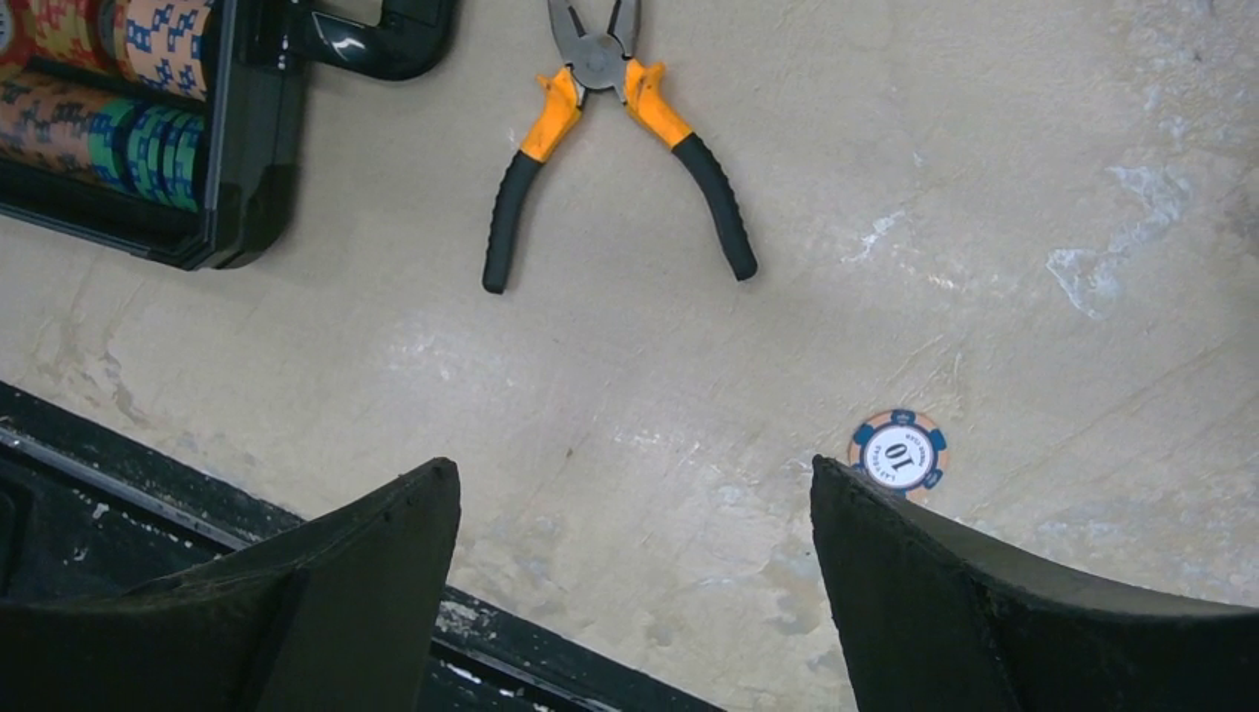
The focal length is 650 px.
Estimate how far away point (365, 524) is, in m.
0.098
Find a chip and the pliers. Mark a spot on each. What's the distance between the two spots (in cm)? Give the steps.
Chip: at (898, 451), depth ≈ 27.2 cm
Pliers: at (600, 66), depth ≈ 25.0 cm
Gap in the image plane ≈ 19.7 cm
Depth gap = 27.2 − 25.0 = 2.2 cm
Total distance = √(gap in the image plane² + depth gap²) = √(19.7² + 2.2²) = 19.8 cm
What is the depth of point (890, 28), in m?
0.243
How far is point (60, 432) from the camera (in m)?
0.338
